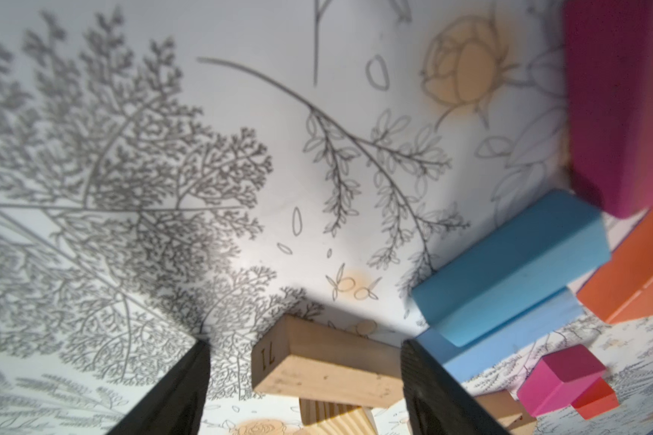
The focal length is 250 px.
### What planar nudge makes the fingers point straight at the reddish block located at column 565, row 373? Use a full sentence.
Lining the jaws up with the reddish block located at column 565, row 373 requires a translation of 6.3 inches to the right and 2.5 inches down.

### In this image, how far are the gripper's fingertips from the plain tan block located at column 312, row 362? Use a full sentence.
The separation between the fingertips and the plain tan block located at column 312, row 362 measures 0.4 inches.

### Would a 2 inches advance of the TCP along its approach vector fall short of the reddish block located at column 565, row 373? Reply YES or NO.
NO

